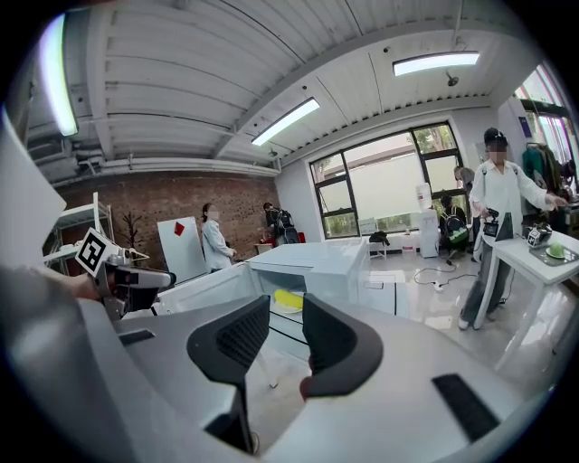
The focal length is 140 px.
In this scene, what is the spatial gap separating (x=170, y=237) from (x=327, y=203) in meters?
3.421

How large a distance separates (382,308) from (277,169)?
3.831 meters

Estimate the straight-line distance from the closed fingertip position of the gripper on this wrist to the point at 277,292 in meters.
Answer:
0.478

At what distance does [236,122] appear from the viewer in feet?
5.960

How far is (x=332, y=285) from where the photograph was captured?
0.299 metres

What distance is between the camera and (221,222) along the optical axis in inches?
107.79

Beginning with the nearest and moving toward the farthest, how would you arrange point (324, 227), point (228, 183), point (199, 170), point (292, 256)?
1. point (292, 256)
2. point (199, 170)
3. point (228, 183)
4. point (324, 227)

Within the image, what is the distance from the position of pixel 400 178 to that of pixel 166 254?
437.2 centimetres

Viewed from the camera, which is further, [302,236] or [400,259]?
[302,236]

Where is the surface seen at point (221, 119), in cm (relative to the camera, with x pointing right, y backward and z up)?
(-106.0, -165.8, 169.7)

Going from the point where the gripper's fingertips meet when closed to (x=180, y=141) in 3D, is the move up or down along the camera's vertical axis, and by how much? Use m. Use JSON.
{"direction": "up", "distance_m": 1.576}

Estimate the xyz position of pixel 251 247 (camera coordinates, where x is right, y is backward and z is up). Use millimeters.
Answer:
(-907, -3223, -448)

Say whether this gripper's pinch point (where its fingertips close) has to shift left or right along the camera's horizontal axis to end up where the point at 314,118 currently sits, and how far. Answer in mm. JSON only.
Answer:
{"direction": "right", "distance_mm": 468}

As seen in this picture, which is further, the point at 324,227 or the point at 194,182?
the point at 324,227

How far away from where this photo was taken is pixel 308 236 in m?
3.779

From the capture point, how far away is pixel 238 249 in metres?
2.975

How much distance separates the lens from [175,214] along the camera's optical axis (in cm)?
204.9

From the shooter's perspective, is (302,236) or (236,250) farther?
(302,236)

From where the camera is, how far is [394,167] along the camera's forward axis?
7.806 ft

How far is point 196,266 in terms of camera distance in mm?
1728

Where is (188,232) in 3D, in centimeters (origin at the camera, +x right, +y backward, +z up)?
(-143.7, -169.2, -5.7)

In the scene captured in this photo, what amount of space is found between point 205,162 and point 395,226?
4135 mm

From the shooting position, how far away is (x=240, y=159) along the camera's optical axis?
3.112 m

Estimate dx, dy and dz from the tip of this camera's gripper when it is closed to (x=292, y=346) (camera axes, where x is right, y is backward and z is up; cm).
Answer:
(1.8, -25.9, -33.4)

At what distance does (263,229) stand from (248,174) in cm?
149.2

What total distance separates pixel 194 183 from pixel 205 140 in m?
0.854

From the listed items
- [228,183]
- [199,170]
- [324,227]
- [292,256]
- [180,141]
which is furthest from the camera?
[324,227]
